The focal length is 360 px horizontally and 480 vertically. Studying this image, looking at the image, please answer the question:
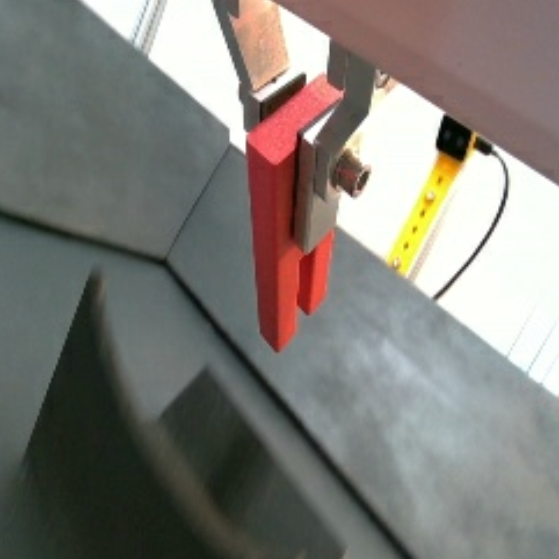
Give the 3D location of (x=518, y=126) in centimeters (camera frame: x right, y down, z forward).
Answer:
(4.0, -1.9, 6.1)

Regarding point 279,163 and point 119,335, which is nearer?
point 279,163

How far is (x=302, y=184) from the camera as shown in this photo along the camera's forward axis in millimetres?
116

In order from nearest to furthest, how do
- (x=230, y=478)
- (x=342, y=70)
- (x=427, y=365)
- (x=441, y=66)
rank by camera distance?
(x=441, y=66), (x=342, y=70), (x=230, y=478), (x=427, y=365)

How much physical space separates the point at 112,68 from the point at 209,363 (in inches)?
11.36

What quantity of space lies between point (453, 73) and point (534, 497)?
34.4cm

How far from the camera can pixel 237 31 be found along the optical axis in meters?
0.109

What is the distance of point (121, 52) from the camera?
43.5cm

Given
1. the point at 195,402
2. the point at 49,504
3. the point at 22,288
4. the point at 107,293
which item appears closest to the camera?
the point at 49,504

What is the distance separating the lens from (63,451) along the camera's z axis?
0.488 ft

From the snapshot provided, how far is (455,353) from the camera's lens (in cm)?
38.3

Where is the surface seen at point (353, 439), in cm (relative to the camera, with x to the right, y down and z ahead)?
(6.7, 10.9, 33.0)

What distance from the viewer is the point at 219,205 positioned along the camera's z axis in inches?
20.19

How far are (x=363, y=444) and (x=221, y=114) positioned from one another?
1.941 feet

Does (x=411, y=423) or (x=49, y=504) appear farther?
(x=411, y=423)

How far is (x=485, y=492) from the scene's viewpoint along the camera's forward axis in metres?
0.307

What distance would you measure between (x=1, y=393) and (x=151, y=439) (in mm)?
108

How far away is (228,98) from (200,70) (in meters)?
0.113

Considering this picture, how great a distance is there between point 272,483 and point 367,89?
0.166 meters

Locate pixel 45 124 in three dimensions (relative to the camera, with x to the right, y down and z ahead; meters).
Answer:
(-0.226, -0.113, 0.341)

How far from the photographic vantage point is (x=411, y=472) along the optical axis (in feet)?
1.033

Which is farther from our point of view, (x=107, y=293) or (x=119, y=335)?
(x=107, y=293)

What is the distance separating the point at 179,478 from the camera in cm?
12.0
